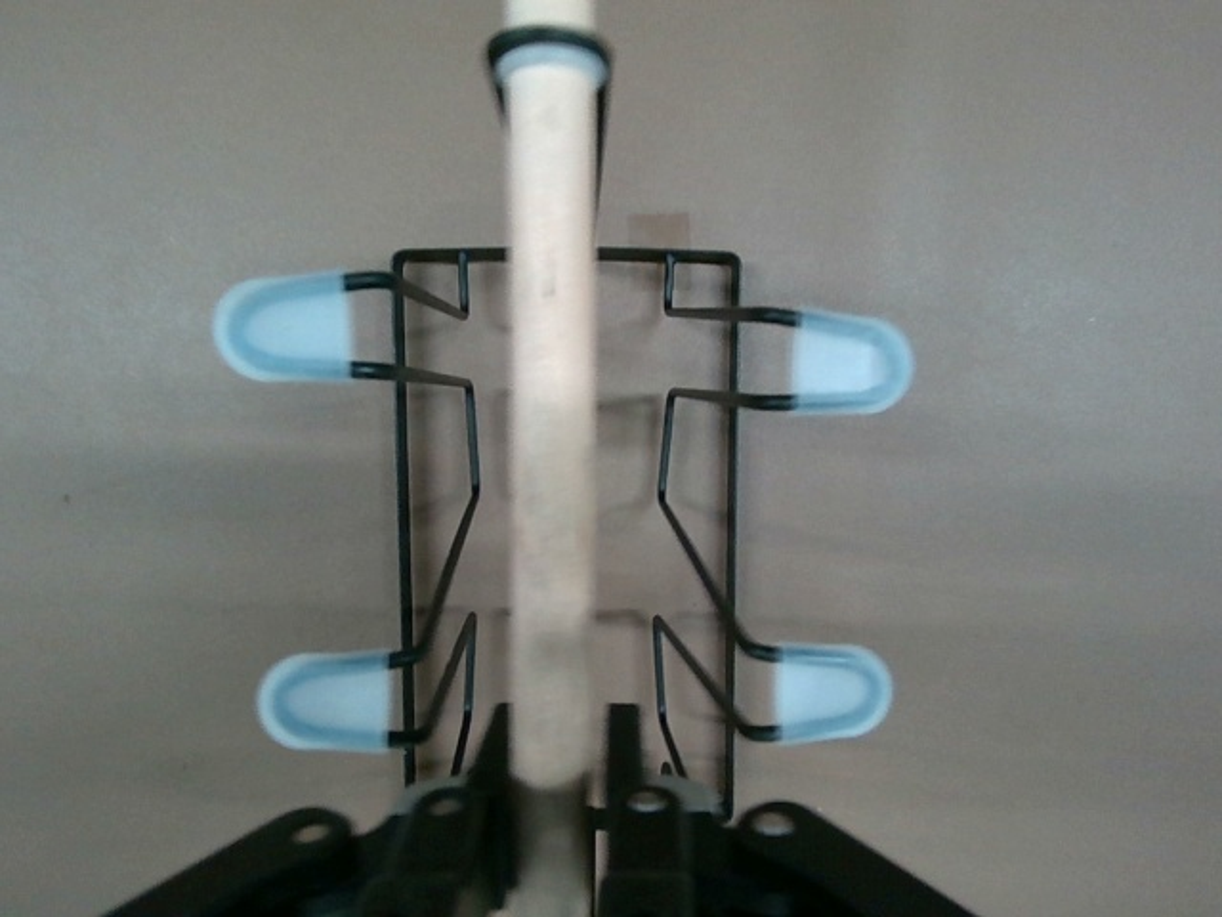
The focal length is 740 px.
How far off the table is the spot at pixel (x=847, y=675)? 6in.
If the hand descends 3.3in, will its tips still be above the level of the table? Yes.
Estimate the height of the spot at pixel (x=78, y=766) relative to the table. 0in.
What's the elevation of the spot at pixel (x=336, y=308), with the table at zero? 6in.
